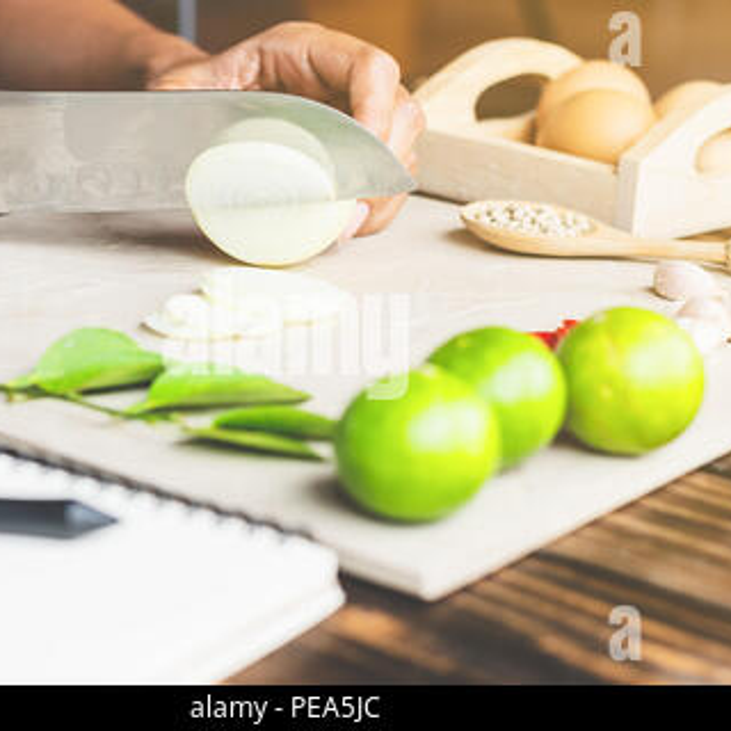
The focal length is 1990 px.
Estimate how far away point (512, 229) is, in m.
0.762
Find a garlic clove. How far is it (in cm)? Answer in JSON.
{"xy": [684, 282], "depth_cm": 71.3}
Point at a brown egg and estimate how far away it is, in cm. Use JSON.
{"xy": [597, 124], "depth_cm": 84.3}
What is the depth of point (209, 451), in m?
0.583
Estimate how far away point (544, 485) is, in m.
0.565
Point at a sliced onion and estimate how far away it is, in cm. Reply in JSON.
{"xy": [266, 202], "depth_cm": 73.9}
